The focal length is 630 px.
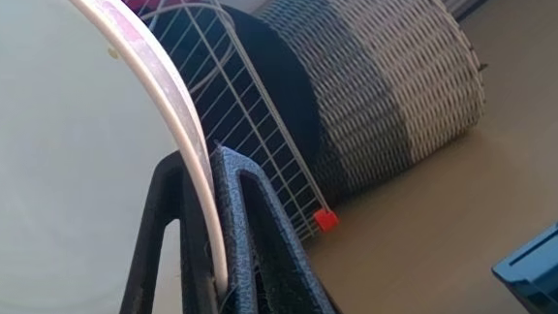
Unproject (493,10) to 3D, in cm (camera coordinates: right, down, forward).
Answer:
(40.4, -28.1, 131.9)

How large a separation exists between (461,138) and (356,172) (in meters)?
0.197

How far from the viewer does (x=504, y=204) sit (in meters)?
0.988

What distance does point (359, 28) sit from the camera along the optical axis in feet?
3.369

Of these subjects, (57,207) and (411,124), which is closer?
(57,207)

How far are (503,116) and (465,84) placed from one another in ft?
0.350

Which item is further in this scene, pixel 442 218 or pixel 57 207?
pixel 442 218

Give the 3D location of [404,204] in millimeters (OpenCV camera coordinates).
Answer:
(200, 82, 1086)

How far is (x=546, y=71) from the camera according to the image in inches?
44.56

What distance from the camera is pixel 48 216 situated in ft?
0.526

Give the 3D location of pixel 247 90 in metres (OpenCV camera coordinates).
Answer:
(-0.051, -0.098, 0.949)

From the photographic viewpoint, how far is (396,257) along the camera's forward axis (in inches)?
40.05

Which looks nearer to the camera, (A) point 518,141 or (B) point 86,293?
(B) point 86,293

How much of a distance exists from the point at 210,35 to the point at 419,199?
1.450 feet

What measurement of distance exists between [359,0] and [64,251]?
3.066ft

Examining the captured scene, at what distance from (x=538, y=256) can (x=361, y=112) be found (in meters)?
0.352

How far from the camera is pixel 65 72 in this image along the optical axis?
5.52 inches

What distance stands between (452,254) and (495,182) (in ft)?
0.448

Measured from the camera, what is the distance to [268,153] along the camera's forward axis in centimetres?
97.9

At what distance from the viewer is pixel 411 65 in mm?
1029

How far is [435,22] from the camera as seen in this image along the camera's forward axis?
3.377 feet
